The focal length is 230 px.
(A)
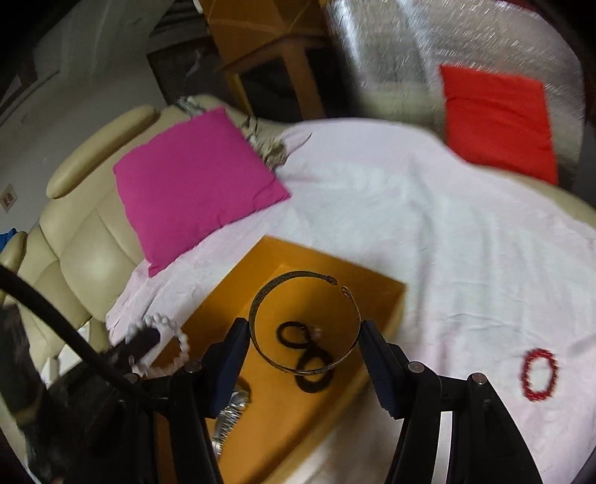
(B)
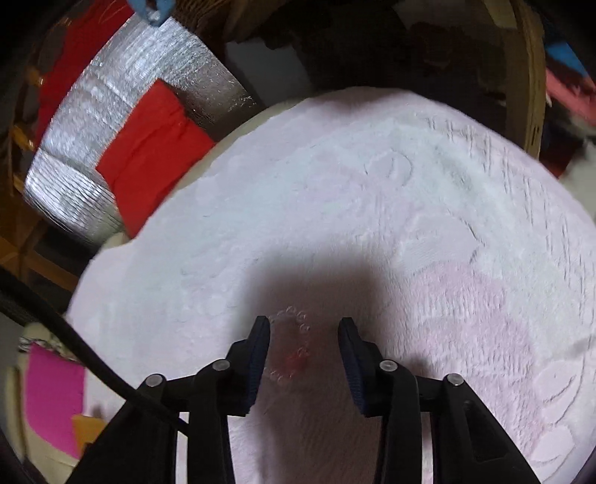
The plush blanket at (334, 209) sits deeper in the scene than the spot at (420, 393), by 9.8 cm.
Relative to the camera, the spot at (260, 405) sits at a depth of 12.5 cm.
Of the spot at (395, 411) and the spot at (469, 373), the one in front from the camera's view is the spot at (395, 411).
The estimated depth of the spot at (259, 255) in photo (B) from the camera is 18.1 cm.
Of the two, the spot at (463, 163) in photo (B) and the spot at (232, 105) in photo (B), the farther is the spot at (232, 105) in photo (B).
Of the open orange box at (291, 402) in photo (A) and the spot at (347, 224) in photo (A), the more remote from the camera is the spot at (347, 224) in photo (A).
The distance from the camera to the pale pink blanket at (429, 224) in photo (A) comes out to 31.5 cm.
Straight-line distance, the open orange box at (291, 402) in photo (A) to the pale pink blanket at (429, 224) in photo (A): 31.2 cm.
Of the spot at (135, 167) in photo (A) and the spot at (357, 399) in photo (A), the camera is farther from the spot at (135, 167) in photo (A).
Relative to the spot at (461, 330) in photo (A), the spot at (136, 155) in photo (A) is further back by 24.4 cm.
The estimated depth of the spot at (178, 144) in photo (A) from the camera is 45.5 cm.
